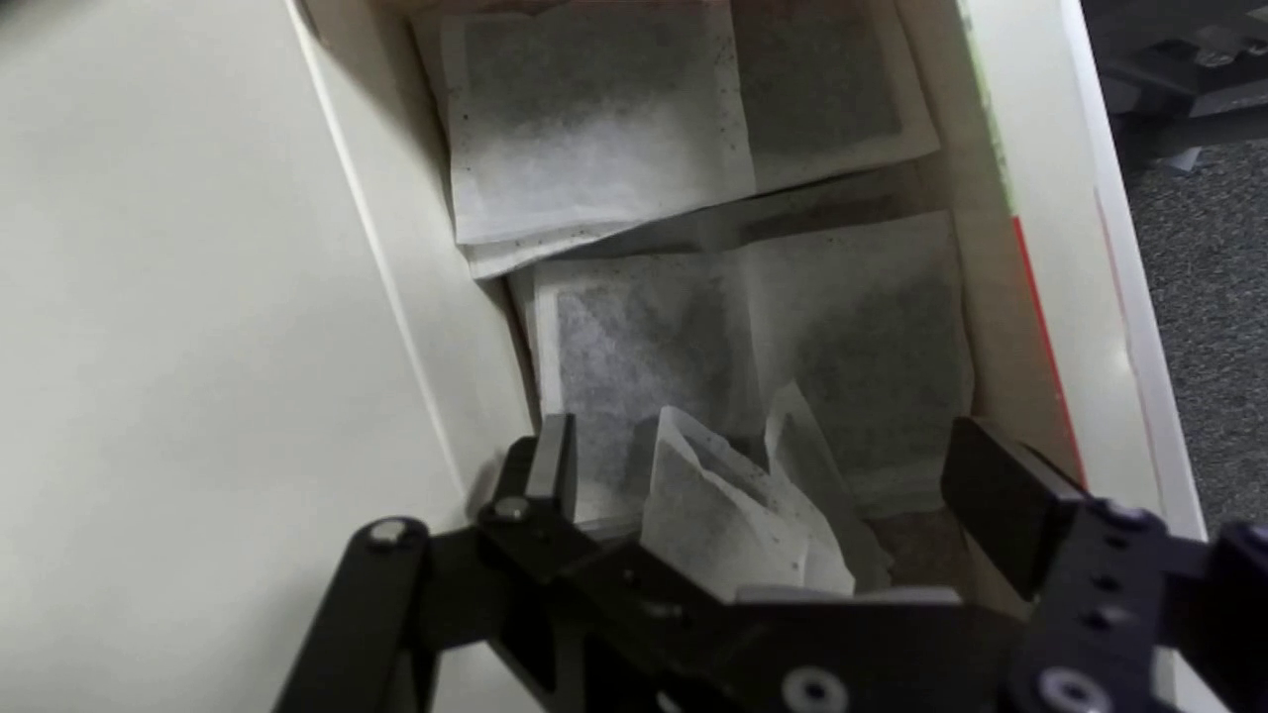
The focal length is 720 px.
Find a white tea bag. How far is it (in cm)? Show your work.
Pixel: (596, 112)
Edges: (449, 132), (740, 103)
Size in pixels = √((740 - 449)² + (132 - 103)²) = 292 px
Actual size ≈ 7.9 cm
Distance = focal length · actual size / size in pixels = 720 · 7.9 / 292 = 19.5 cm
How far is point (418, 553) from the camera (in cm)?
10.2
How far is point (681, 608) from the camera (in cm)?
8.7
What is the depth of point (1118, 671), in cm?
7.8
